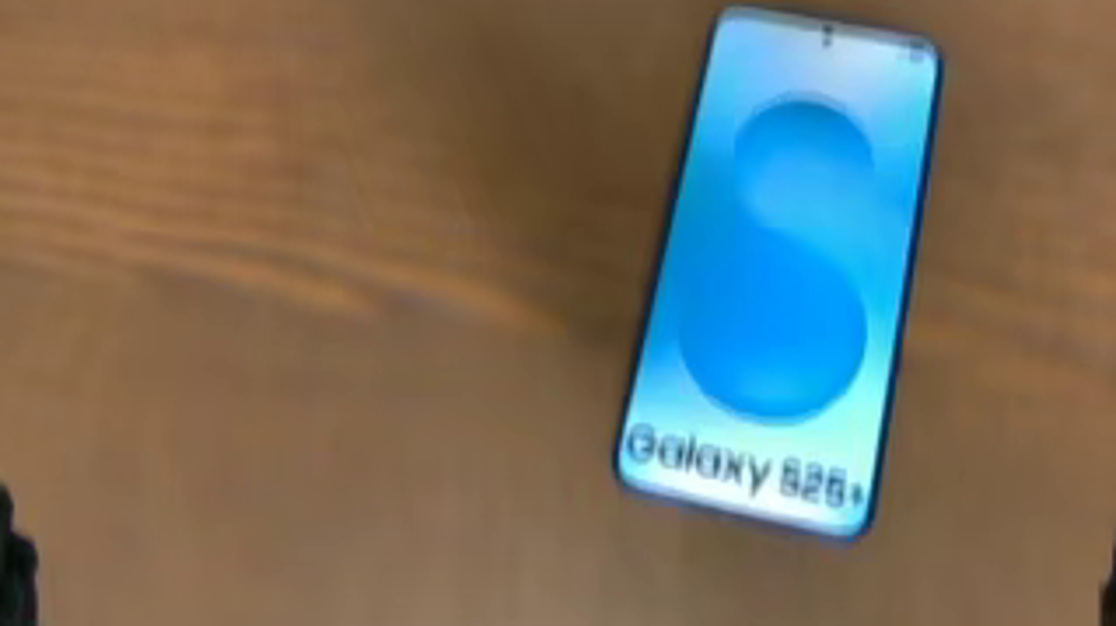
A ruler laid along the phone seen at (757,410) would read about 15 cm.
